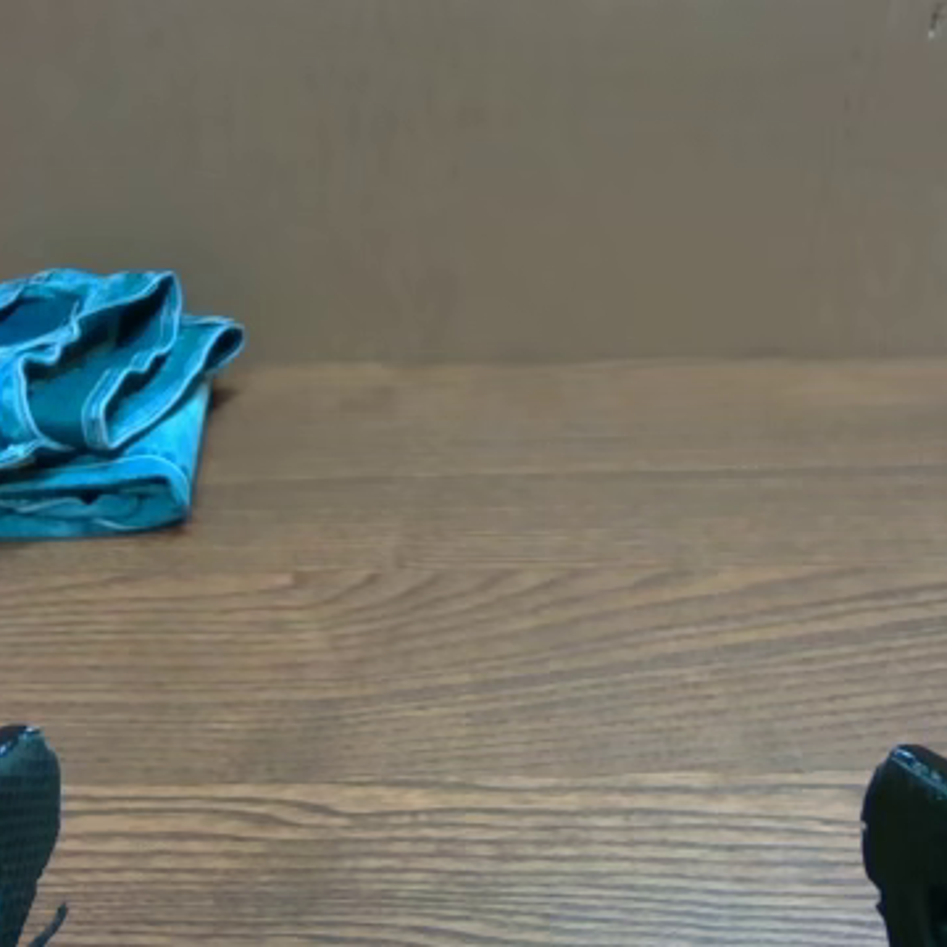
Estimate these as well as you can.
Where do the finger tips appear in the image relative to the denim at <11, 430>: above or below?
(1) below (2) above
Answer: 1
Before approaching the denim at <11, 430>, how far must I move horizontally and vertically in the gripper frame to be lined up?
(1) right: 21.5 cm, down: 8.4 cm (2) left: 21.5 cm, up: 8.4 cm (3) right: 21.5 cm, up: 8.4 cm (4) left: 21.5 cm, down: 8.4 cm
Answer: 4
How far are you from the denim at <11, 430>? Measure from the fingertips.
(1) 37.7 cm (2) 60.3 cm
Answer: 1
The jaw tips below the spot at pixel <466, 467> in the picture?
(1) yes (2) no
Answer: 1
